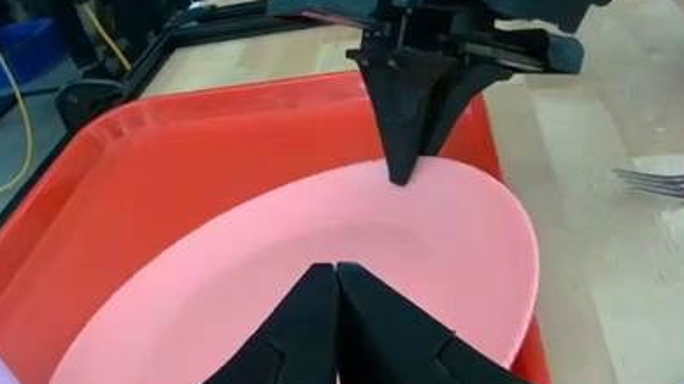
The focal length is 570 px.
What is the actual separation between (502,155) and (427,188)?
13.0cm

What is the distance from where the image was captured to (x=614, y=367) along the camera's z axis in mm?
274

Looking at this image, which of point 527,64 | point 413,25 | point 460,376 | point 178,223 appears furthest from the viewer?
point 178,223

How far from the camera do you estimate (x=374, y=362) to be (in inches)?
3.08

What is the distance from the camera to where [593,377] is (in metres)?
0.271

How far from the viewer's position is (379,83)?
1.050ft

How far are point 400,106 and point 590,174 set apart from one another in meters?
0.148

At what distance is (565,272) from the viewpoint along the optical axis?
32.2cm

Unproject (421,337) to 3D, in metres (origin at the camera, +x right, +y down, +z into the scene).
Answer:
(0.010, 0.019, 0.077)

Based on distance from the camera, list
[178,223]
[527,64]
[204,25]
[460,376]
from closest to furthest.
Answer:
[460,376]
[527,64]
[178,223]
[204,25]

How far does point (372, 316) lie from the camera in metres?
0.084

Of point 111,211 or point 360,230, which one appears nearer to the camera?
point 360,230

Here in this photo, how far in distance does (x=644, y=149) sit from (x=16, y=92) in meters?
2.681

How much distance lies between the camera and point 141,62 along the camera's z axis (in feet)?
2.064

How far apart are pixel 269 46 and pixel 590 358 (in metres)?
0.483

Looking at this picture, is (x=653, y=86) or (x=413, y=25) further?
(x=653, y=86)

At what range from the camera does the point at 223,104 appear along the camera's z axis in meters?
0.523

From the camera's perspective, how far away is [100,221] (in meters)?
0.420

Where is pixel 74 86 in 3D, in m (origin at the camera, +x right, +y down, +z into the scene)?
(-0.280, -0.110, 0.563)

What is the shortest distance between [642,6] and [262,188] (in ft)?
1.310

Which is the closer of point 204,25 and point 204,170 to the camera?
point 204,170

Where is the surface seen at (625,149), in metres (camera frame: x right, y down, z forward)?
(0.183, -0.027, 0.399)
